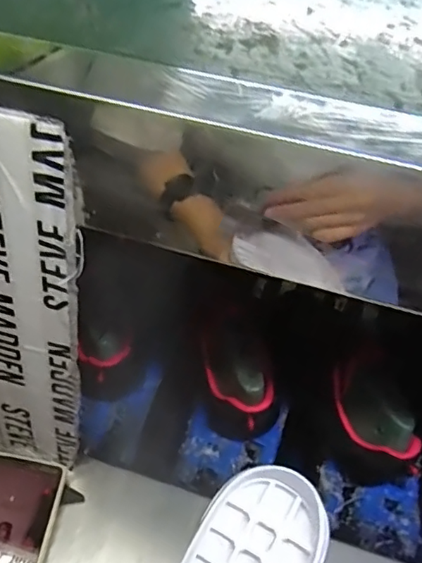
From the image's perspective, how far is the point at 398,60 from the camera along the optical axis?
0.332 m

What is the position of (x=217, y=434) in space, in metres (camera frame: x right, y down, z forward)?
(0.006, 0.159, 0.564)

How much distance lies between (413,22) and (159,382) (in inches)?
15.89

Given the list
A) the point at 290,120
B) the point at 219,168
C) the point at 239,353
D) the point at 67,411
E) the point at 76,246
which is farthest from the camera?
the point at 219,168

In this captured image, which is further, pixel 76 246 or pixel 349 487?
pixel 349 487

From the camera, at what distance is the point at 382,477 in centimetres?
56.1

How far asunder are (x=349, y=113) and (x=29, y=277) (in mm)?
204

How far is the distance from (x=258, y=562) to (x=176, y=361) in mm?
297

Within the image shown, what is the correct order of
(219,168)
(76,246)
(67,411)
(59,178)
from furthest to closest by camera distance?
1. (219,168)
2. (67,411)
3. (76,246)
4. (59,178)

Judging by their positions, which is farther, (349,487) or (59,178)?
(349,487)

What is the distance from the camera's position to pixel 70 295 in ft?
1.137

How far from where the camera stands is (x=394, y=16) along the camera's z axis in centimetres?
37.0

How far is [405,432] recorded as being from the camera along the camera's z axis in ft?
1.613

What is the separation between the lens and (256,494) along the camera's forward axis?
36.2cm

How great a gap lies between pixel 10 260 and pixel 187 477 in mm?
301

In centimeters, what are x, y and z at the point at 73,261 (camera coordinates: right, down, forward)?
(-8.4, -1.2, 33.2)

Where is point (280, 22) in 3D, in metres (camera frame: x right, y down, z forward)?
(0.040, -0.154, 0.353)

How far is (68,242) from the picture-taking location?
31.9 centimetres

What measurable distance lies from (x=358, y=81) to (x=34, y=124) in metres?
0.173

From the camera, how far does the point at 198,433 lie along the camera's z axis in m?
0.566

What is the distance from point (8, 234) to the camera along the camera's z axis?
322 mm

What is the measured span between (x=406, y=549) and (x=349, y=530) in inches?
2.07

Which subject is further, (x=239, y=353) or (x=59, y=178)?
(x=239, y=353)
